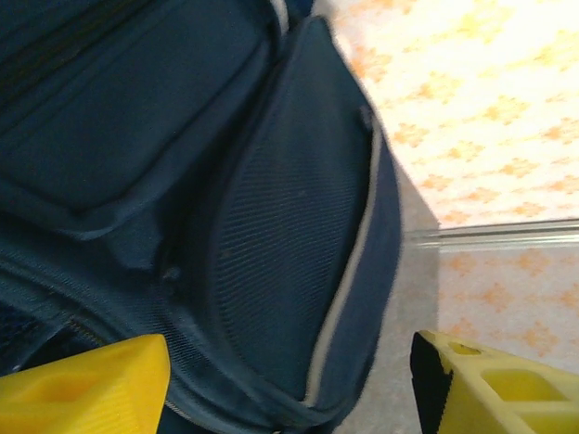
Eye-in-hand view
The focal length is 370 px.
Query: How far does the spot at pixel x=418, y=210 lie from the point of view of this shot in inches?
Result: 26.1 inches
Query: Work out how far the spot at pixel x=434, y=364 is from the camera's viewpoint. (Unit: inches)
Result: 3.1 inches
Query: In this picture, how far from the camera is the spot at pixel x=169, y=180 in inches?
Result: 5.0 inches
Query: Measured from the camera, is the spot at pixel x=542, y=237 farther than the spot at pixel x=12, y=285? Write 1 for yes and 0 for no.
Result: 1
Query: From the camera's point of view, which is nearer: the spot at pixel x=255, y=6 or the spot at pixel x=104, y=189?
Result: The spot at pixel x=104, y=189
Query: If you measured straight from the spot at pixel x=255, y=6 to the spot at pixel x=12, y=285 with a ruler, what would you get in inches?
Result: 6.3 inches
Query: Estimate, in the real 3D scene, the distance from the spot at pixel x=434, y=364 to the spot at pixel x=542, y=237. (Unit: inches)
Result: 29.9 inches
